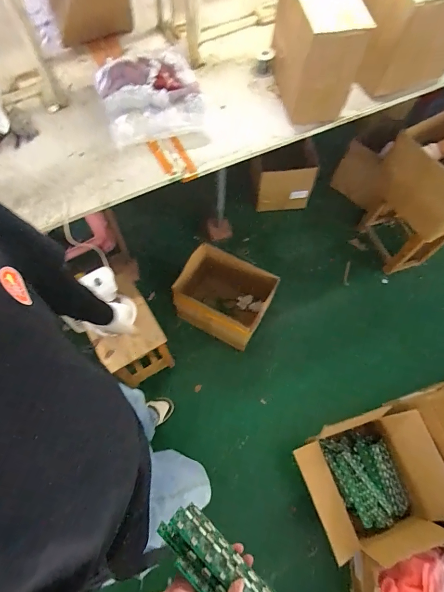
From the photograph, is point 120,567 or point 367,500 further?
point 367,500

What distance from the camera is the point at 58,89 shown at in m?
1.04

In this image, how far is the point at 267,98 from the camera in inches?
45.56

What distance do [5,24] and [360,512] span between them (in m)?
1.87

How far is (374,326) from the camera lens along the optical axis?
163.3cm

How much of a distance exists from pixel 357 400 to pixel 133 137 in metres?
1.39

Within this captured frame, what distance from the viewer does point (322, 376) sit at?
152.9cm

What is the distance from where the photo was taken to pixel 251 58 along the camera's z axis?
3.860 feet

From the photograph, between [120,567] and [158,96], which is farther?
[158,96]

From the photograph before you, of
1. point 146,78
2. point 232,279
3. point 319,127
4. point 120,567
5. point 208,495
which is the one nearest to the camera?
point 120,567

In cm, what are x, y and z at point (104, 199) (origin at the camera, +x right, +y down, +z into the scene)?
(-33.1, -27.1, 94.2)

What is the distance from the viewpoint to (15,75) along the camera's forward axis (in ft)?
3.46

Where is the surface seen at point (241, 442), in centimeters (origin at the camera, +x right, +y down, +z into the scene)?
(7.0, 56.7, 131.9)

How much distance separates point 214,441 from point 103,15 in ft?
5.18

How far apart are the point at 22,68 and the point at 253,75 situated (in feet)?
2.41

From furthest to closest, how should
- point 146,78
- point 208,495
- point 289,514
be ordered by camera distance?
point 289,514
point 146,78
point 208,495

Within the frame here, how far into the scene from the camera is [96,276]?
922 mm

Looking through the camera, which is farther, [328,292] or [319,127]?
[328,292]

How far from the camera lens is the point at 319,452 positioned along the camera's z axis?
1221 mm

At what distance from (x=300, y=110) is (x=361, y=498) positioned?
1.31 meters

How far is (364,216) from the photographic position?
166.1 cm

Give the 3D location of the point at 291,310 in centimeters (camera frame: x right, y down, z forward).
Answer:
(30.6, 6.6, 156.4)

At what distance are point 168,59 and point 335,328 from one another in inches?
48.18
